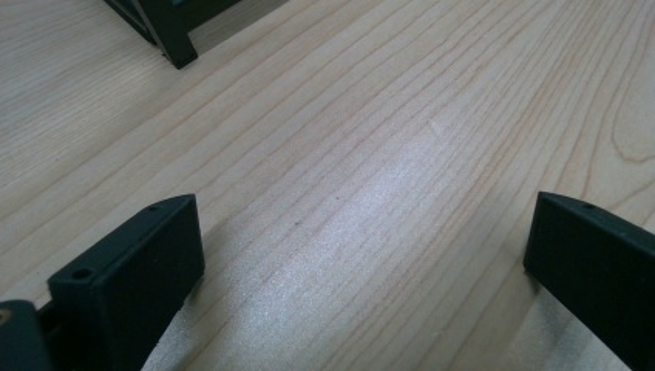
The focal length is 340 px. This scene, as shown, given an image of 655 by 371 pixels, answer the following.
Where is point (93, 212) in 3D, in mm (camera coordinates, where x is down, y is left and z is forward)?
(12, 107, 152)

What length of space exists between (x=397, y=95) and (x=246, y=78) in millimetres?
84

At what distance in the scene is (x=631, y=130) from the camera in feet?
0.540

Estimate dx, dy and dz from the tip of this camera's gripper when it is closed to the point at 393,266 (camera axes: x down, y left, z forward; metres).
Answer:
(0.025, -0.017, 0.023)

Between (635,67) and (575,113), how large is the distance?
0.174 feet

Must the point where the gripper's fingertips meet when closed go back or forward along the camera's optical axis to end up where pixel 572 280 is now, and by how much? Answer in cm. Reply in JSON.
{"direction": "back", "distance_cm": 2.7}

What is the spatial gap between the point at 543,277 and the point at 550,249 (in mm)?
11

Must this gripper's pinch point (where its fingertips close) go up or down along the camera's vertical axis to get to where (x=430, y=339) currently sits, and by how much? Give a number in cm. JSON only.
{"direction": "down", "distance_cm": 4.9}

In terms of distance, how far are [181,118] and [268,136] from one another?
4.9 cm

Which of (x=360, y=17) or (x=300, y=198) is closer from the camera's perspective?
(x=300, y=198)

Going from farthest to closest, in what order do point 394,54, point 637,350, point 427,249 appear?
point 394,54 > point 427,249 > point 637,350

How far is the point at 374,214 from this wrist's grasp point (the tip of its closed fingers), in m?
0.036

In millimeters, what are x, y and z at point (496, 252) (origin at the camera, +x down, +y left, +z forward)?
(28, -70, 138)

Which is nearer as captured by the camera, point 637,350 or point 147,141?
point 637,350

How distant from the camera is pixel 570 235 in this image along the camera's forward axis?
0.281ft

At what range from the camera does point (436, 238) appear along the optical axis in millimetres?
141

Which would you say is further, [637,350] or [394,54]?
[394,54]

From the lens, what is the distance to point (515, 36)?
0.198 m

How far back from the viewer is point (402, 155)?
0.161 metres

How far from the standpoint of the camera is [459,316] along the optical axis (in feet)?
0.416

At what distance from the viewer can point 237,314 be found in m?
0.129

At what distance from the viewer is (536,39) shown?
0.196m

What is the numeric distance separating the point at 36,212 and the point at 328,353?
0.479ft

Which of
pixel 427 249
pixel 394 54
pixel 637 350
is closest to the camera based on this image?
pixel 637 350

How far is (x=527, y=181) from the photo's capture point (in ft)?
0.501

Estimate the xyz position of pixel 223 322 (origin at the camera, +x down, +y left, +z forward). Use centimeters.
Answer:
(5.2, 4.0, 12.8)

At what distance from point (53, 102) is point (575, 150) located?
0.274 m
